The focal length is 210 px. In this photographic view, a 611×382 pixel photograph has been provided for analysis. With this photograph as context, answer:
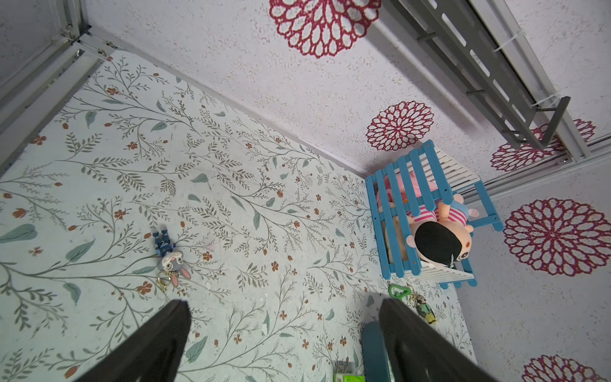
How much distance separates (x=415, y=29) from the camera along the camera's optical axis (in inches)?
12.83

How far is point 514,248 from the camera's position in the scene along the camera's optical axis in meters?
0.687

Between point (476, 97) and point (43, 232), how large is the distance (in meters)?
0.697

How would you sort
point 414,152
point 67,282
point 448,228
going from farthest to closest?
point 414,152 → point 448,228 → point 67,282

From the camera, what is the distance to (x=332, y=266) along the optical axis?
49.2cm

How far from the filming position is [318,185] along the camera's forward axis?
0.578 meters

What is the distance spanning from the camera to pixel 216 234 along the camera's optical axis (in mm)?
379

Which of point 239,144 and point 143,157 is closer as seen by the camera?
point 143,157

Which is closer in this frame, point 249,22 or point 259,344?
point 259,344

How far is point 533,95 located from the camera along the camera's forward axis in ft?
1.498

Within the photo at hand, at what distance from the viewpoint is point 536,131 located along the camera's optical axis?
52.5 cm

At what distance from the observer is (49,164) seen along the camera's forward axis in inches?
11.51

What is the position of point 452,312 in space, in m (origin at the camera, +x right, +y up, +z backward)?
(0.517, -0.370, -0.683)

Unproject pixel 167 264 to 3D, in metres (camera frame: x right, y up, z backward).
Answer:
(-0.173, -0.100, -0.302)

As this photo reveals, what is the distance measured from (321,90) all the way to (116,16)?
0.440 meters

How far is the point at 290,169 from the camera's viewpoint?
546mm

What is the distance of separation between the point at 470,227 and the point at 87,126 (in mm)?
928

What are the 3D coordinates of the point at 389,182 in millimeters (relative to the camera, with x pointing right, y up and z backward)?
(300, 19, -652)

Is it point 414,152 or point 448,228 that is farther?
point 414,152

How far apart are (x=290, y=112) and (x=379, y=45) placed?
247 mm

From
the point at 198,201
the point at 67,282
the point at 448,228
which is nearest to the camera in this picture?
the point at 67,282

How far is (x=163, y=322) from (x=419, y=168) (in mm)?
634

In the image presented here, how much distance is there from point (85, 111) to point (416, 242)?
2.338ft
